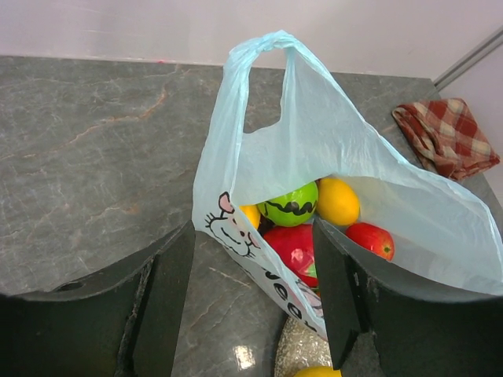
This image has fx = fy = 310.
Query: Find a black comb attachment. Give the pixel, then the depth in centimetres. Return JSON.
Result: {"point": null, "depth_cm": null}
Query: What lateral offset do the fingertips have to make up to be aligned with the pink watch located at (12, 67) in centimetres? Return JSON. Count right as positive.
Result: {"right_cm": null}
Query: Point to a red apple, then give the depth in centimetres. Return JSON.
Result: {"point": [371, 238], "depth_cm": 43.3}
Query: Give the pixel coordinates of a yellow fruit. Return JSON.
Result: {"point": [338, 200]}
